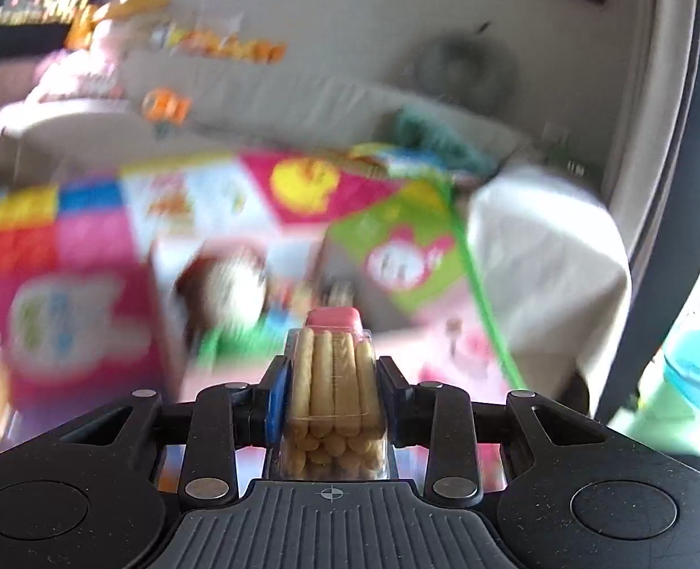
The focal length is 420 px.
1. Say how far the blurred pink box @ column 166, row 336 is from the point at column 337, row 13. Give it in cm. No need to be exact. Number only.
146
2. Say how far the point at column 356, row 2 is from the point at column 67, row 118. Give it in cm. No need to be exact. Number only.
114
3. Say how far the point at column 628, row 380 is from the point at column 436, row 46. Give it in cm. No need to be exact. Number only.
117
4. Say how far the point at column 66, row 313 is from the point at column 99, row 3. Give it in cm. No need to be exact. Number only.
247
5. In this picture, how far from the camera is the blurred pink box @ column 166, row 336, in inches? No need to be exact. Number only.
11
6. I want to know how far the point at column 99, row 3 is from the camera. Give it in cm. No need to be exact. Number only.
172
